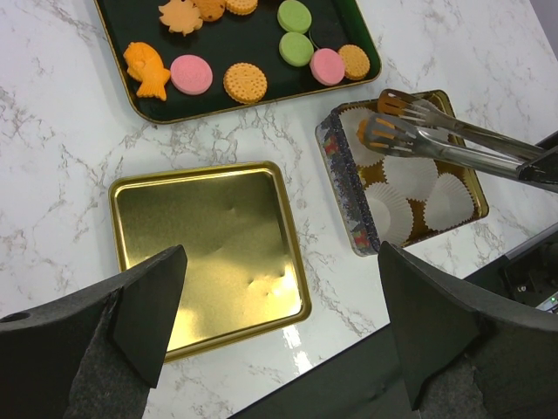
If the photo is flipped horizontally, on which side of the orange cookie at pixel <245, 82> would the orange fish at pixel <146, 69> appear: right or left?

right

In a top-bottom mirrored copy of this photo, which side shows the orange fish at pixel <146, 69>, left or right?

left

